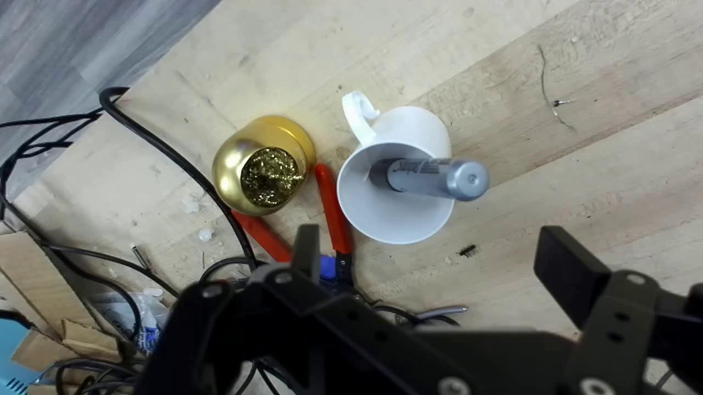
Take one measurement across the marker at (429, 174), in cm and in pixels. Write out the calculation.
Actual size ≈ 2.0 cm
Edges: (426, 195), (432, 158)
Size in the image = √((432 - 426)² + (195 - 158)²) = 37 px
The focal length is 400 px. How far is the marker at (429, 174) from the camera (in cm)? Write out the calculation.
Depth = focal length · actual size / size in the image = 400 · 2.0 / 37 = 21.6 cm
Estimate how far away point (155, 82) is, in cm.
33.4
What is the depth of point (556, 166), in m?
0.31
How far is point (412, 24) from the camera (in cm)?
27.6
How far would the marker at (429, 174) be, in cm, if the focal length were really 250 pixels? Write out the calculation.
Depth = focal length · actual size / size in the image = 250 · 2.0 / 37 = 13.5 cm
